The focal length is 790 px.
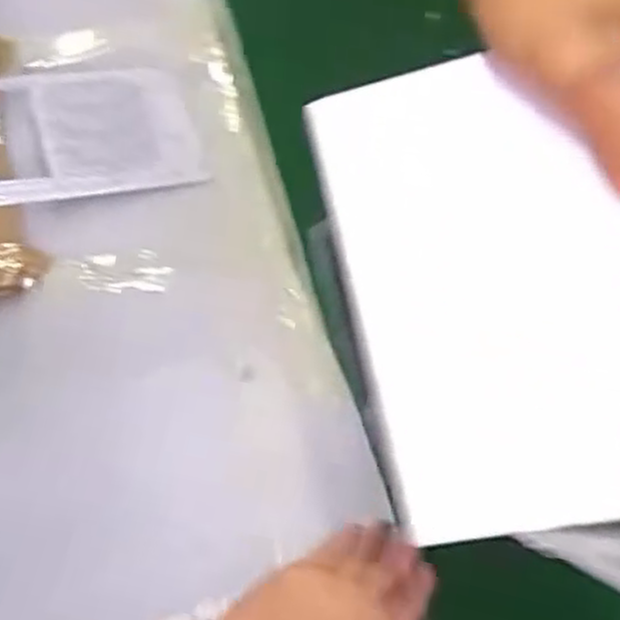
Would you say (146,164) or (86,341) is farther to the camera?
(146,164)

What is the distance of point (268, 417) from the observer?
80.0cm

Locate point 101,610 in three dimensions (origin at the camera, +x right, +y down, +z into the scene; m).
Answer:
(-0.180, 0.258, 0.682)

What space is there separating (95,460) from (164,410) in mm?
82

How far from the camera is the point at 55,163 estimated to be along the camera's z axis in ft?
2.905

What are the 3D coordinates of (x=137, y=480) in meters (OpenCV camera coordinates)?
(-0.165, 0.163, 0.755)

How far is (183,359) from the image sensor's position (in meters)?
0.822

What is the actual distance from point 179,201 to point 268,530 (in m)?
0.393

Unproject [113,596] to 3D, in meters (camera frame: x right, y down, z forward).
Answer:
(-0.172, 0.250, 0.692)

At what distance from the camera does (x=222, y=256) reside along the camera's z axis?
2.927 feet

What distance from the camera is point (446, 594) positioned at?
103.9 cm

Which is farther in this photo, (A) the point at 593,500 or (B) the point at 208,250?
(B) the point at 208,250

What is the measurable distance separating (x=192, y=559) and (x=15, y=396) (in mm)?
234

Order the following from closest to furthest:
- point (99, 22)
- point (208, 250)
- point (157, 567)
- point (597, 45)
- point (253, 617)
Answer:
1. point (597, 45)
2. point (253, 617)
3. point (157, 567)
4. point (208, 250)
5. point (99, 22)

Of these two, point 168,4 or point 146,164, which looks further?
point 168,4

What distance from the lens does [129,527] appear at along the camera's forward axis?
2.398 ft

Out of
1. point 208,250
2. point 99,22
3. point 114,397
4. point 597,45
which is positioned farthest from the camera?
point 99,22

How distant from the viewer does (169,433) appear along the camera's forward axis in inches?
30.77

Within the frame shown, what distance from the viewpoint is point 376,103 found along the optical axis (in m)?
0.328

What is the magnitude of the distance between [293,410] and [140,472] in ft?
0.535

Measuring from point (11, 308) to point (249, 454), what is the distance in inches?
11.29

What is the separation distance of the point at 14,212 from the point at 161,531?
1.242 feet

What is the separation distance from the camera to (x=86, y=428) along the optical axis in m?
0.768
